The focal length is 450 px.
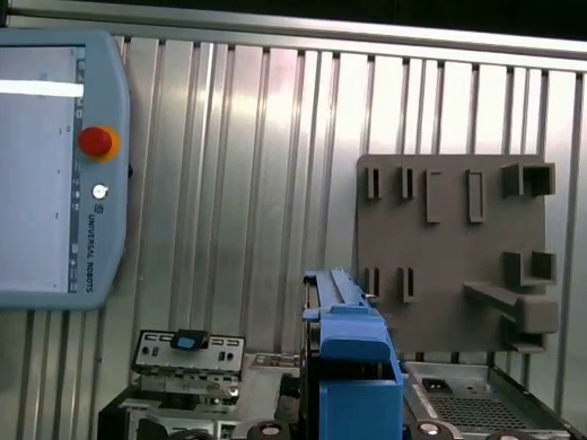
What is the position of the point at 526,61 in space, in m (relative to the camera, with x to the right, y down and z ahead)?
(0.264, -0.179, 0.486)

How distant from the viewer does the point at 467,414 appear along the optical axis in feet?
1.258

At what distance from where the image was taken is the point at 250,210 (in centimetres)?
50.2

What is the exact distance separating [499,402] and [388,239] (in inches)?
7.51

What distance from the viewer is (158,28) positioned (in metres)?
0.507

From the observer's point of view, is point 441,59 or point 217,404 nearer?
point 217,404

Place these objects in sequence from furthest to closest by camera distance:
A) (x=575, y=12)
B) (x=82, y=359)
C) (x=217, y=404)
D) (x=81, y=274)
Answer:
(x=575, y=12), (x=82, y=359), (x=81, y=274), (x=217, y=404)

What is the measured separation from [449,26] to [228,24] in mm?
1039

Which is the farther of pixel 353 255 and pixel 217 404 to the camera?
pixel 353 255

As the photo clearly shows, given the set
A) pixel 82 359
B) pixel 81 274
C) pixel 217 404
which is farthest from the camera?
pixel 82 359

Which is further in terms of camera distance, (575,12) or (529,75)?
(575,12)

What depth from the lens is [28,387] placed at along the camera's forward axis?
51.4cm

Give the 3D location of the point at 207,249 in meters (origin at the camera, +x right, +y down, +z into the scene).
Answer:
(-0.096, 0.033, 0.504)

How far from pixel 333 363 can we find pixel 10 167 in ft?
1.593

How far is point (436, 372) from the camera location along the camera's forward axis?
47.8cm

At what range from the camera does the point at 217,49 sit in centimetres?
50.3

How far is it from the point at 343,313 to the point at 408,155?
0.384m

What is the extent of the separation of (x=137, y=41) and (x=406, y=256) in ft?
1.272

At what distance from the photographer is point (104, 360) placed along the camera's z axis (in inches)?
20.07

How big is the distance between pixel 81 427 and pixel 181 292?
188mm

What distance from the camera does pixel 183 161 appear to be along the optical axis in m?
0.506

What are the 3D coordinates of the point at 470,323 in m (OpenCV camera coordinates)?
(0.195, 0.114, 0.484)

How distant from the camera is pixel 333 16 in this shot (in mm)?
1334
